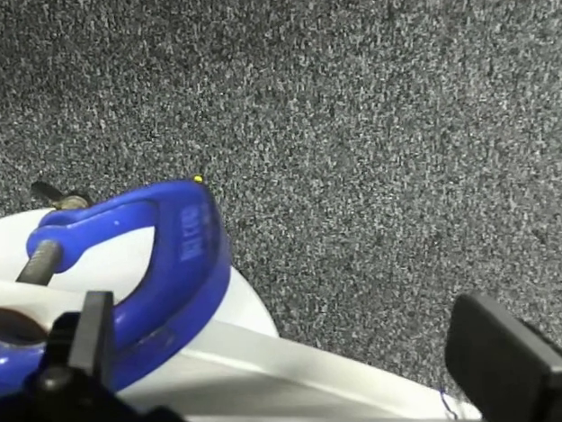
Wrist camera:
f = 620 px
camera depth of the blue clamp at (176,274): 19 cm
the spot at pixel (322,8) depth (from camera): 88 cm
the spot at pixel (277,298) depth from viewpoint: 103 cm
